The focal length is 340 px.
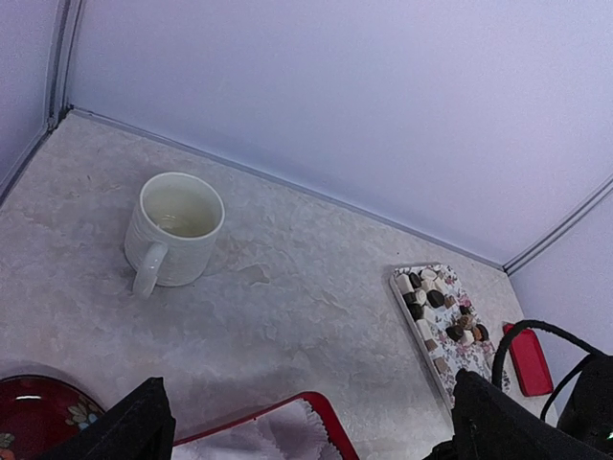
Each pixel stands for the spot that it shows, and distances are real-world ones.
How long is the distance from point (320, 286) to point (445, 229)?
421mm

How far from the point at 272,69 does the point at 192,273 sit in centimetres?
29.9

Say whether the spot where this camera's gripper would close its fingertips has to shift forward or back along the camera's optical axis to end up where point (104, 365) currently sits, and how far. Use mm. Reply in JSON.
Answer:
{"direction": "forward", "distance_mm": 166}

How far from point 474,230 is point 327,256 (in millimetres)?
455

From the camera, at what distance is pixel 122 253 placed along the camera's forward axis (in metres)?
0.341

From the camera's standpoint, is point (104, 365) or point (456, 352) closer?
point (104, 365)

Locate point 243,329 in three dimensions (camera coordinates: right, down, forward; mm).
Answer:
(-72, 111, 367)

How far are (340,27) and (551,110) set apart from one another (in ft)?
1.482

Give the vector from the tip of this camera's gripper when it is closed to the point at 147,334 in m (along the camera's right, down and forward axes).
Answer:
(-0.162, 0.054, 0.208)

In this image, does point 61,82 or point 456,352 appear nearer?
point 61,82

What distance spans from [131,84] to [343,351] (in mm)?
484

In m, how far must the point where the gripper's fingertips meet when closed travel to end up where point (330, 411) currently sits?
0.235

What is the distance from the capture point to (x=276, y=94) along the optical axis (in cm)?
47.3

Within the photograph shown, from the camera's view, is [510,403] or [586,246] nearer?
[510,403]

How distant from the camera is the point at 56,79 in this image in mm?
358

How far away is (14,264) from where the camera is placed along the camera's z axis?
0.258 m

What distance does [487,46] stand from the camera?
0.426m

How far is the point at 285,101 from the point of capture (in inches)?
19.06

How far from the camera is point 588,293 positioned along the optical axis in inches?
26.67

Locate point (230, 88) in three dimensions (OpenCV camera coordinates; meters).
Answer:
(-0.113, -0.208, 0.458)

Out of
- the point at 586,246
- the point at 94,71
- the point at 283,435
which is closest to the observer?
the point at 283,435

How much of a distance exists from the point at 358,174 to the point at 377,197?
74 millimetres

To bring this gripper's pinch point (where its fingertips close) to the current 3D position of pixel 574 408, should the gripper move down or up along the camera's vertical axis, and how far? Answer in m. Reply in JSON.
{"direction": "down", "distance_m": 0.061}

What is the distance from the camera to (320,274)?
1.591ft

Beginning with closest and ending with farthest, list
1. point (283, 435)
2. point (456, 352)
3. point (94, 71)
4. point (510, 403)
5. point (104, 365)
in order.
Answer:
point (510, 403) → point (104, 365) → point (283, 435) → point (94, 71) → point (456, 352)

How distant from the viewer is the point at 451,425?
42.1 cm

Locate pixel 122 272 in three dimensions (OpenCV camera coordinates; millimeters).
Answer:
(-201, 45, 328)
